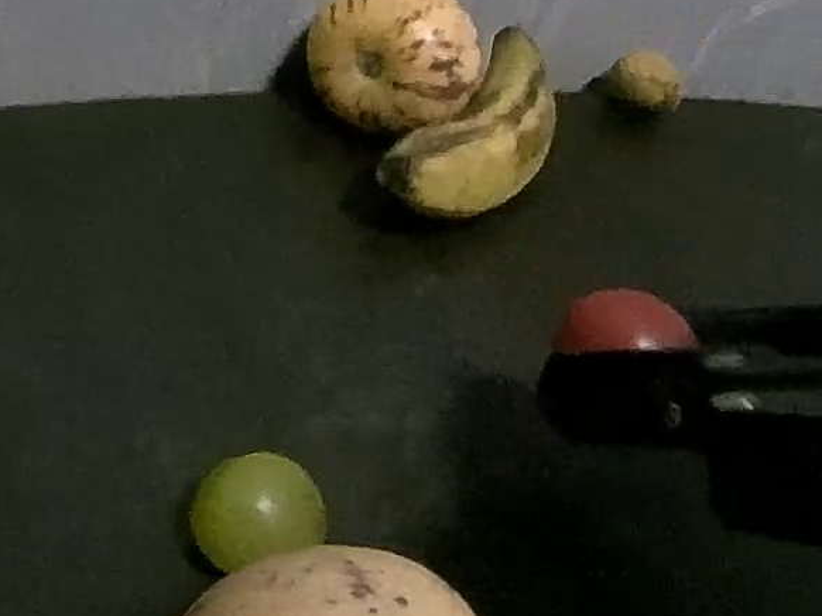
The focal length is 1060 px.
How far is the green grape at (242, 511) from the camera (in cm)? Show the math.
True span ≈ 2.9 cm
Endpoints: (187, 531), (316, 486)
Span in pixels = sqrt((316 - 187)^2 + (531 - 486)^2) = 137 px
Distance from the camera = focal length * true span / span in pixels = 1060 * 2.9 / 137 = 22.4 cm
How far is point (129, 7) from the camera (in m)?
0.331
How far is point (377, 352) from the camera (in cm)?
29.4
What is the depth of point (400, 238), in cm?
33.2
